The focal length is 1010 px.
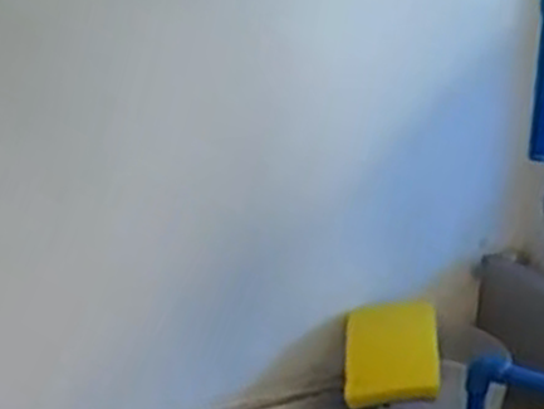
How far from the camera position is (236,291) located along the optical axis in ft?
3.66

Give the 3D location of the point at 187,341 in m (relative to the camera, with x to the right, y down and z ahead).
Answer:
(-0.089, 0.147, 1.102)

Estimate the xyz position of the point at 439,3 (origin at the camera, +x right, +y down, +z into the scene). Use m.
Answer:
(0.186, -0.224, 1.114)

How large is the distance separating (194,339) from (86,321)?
5.23 inches

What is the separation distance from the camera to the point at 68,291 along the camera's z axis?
1.01 metres

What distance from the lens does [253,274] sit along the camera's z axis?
1116 millimetres

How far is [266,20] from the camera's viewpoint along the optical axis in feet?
3.39

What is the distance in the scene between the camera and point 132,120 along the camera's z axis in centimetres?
96.6

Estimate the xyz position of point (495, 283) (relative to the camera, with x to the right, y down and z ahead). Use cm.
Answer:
(26.6, 9.4, 118.2)

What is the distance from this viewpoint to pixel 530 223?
1.26 meters

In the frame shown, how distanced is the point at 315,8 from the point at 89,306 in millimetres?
381

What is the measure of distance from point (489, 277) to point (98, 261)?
1.532 feet

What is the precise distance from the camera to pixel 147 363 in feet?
3.55

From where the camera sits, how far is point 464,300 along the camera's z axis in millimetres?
1196

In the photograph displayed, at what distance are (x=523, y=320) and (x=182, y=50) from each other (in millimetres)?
468

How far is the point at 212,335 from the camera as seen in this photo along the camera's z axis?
1119mm

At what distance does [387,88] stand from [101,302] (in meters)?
0.39
